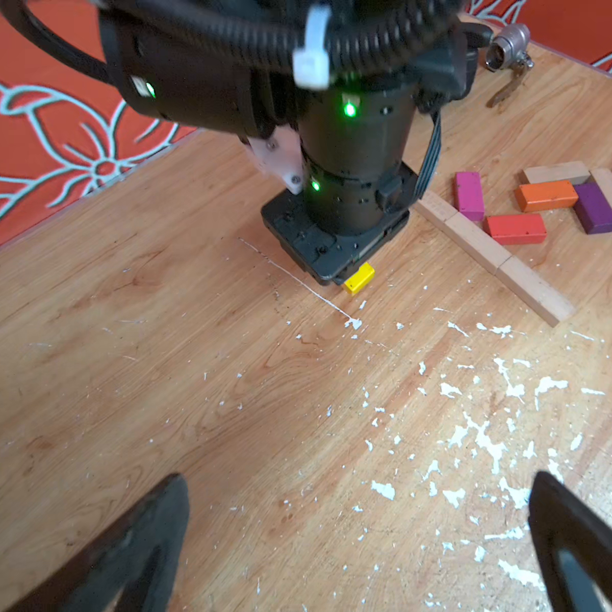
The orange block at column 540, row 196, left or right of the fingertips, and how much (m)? 0.213 m to the right.
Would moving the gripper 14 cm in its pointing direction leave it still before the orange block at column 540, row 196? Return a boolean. True
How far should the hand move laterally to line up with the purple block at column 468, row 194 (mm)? 131 mm to the right.
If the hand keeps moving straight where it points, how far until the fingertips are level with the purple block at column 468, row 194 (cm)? 34.8 cm.
